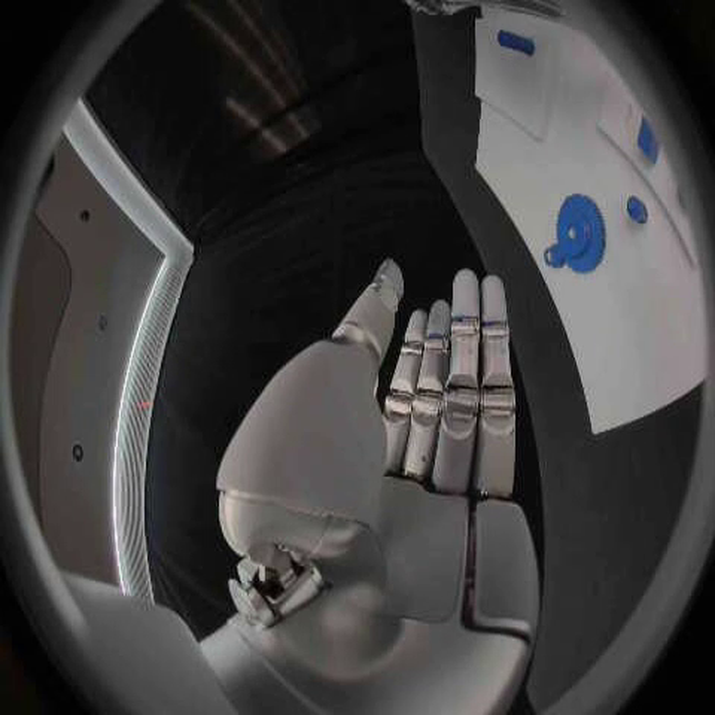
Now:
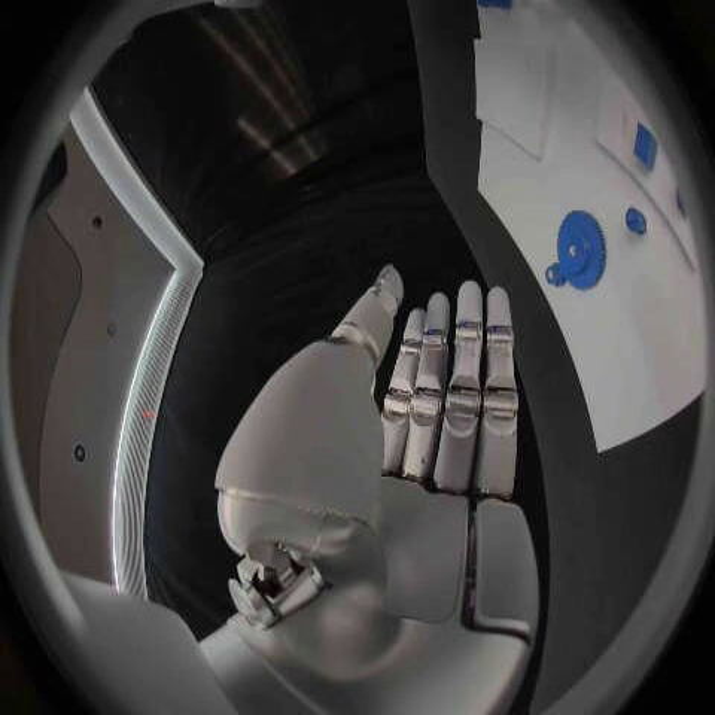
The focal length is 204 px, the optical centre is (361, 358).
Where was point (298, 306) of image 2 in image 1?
[291, 287]
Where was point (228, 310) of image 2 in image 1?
[221, 295]
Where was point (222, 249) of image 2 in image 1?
[212, 233]
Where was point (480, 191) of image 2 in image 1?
[478, 169]
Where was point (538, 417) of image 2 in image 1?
[534, 402]
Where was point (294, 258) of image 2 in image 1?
[286, 239]
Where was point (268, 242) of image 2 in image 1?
[260, 223]
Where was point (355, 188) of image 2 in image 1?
[348, 166]
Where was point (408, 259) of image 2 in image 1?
[403, 238]
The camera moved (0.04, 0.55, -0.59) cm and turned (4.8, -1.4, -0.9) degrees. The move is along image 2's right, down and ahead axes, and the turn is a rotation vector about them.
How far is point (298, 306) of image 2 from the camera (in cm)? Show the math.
Match in image 1: (291, 287)
Lens distortion: too large to triangulate
Estimated depth ~ 88.8 cm
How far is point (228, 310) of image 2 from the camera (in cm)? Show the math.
Match in image 1: (221, 295)
Lens distortion: too large to triangulate
Estimated depth ~ 110.4 cm
